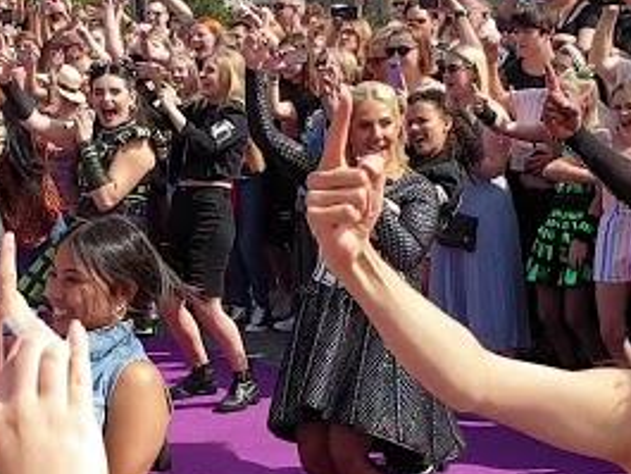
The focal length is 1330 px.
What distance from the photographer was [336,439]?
14.6 ft

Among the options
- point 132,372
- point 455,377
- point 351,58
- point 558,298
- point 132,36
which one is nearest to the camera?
point 455,377

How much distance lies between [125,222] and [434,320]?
67.6 inches

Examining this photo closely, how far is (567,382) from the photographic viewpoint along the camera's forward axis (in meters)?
2.24

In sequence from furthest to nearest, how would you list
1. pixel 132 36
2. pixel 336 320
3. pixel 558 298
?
pixel 132 36 > pixel 558 298 > pixel 336 320

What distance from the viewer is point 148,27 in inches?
455

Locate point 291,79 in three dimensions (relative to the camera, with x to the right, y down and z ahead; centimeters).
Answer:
(-15, -100, 846)

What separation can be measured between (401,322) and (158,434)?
47.7 inches

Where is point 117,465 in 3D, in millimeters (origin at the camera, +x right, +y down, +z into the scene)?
(-482, 558, 3229)

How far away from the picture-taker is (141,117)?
7.60 meters

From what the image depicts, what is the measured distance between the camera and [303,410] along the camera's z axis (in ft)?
14.8

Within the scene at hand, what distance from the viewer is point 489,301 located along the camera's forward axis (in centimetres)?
676

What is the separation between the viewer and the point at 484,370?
2216mm

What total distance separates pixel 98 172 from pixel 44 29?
5162 millimetres

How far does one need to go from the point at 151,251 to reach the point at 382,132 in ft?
3.70

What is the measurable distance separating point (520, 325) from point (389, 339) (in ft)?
15.1

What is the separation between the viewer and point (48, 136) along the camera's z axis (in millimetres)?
7047

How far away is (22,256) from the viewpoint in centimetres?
762

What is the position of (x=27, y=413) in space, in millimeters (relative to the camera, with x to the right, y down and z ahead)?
(-282, 173, 1292)

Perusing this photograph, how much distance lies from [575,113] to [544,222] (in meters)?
2.76

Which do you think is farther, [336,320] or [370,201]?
[336,320]

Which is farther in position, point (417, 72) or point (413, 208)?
point (417, 72)

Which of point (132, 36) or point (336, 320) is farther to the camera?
point (132, 36)
